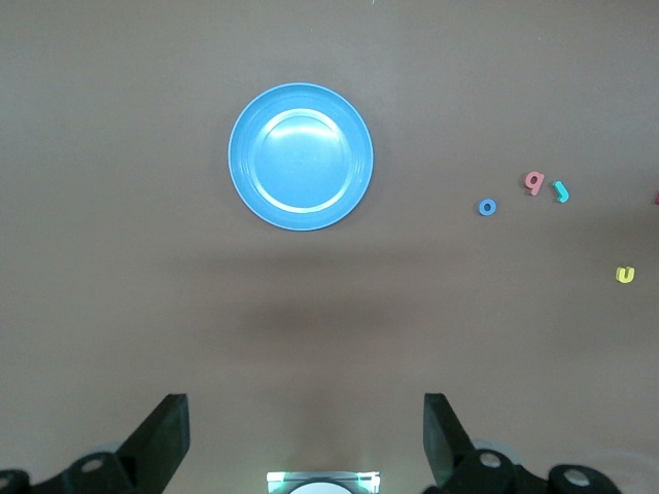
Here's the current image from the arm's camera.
**Question:** on the wrist cam picture how far up or down is the blue plate @ (302, 156) from where the fingers aim
**Answer:** up 6 inches

**Question:** How much reach is still needed along the approach axis to get level with the blue plate @ (302, 156)?
**Answer:** roughly 16 inches

**Question:** Does the blue plate @ (302, 156) lie on the left-hand or right-hand side of the gripper?
**Answer:** left

